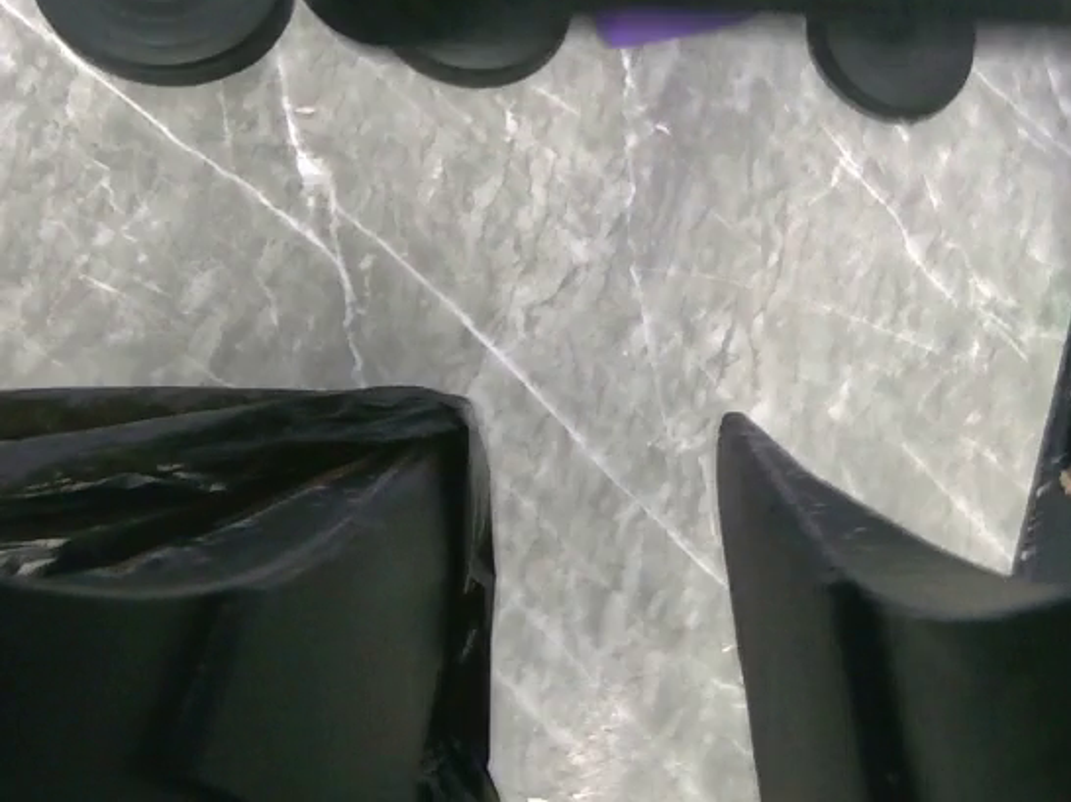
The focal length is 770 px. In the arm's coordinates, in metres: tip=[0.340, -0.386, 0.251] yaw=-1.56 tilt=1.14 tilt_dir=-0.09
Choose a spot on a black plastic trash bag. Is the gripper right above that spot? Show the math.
Black plastic trash bag: pixel (246, 585)
Going straight down, the gripper lands at: (513, 489)
Error right in the picture ≈ -0.042 m
Error up in the picture ≈ -0.025 m
Picture right, in the arm's axes = (cos(yaw), sin(yaw)) = (cos(-1.56), sin(-1.56)) = (0.011, -1.000)
Picture up, in the arm's axes = (-sin(yaw), cos(yaw)) = (1.000, 0.011)
Move = error right × picture right + error up × picture up = -0.042 × (0.011, -1.000) + (-0.025) × (1.000, 0.011) = (-0.025, 0.042) m
New position = tip + move = (0.340, -0.386) + (-0.025, 0.042) = (0.315, -0.344) m
Length of the move = √((-0.025)² + 0.042²) = 0.049 m
Lined up (within 0.02 m)? 0.049 ≥ 0.02, so no
